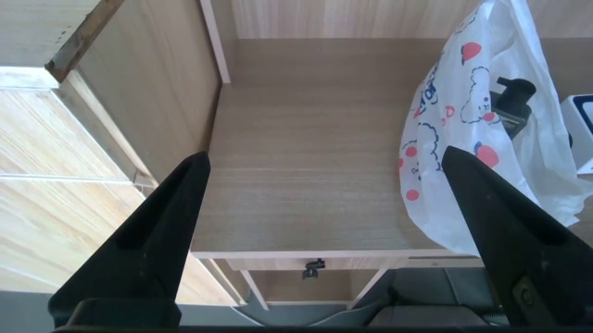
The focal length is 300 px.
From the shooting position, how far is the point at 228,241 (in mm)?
421

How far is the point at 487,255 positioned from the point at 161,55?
15.54 inches

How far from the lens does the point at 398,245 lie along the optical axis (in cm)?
41.5

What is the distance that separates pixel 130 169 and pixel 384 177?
0.346m

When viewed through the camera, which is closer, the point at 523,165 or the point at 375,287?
the point at 523,165

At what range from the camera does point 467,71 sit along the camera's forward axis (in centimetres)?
36.1

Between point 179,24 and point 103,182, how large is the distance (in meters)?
0.232

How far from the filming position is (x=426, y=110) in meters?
0.423

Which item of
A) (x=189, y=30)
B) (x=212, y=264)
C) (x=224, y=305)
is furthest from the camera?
(x=224, y=305)

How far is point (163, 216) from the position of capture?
0.092 metres

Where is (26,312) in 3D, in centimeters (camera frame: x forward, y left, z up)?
(107.5, 92.3, -47.3)

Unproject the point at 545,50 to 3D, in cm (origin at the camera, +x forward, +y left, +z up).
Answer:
(66.0, -54.0, 26.9)

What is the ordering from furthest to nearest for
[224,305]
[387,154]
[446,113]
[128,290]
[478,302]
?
[478,302] > [224,305] > [387,154] > [446,113] > [128,290]

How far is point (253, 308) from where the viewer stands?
1.043 metres

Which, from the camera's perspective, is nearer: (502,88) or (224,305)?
(502,88)

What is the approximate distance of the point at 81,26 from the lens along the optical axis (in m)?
0.245

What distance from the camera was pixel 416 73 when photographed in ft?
2.010

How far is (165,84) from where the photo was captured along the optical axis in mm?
387

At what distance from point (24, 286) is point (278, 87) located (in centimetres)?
95.8

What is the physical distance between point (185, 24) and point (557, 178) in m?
0.579

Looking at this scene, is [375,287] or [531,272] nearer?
[531,272]

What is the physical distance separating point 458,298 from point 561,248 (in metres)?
1.170

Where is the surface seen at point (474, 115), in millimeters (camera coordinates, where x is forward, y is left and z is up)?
(337, -198, 65)
